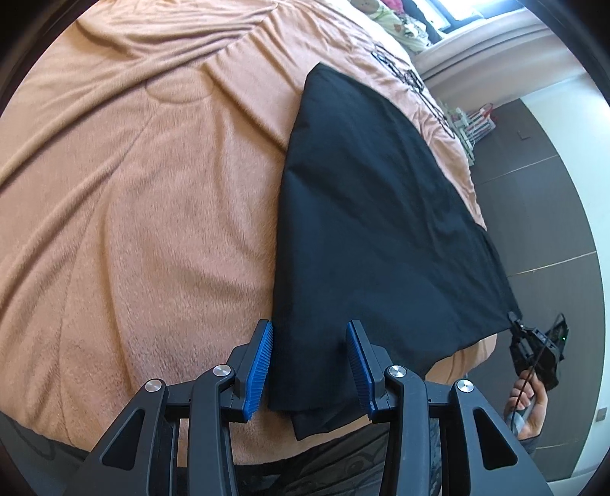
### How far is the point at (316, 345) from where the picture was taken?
around 11.7 cm

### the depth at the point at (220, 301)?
around 11.9 cm

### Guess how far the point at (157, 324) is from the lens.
around 9.6 cm

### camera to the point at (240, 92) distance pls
around 15.5 cm

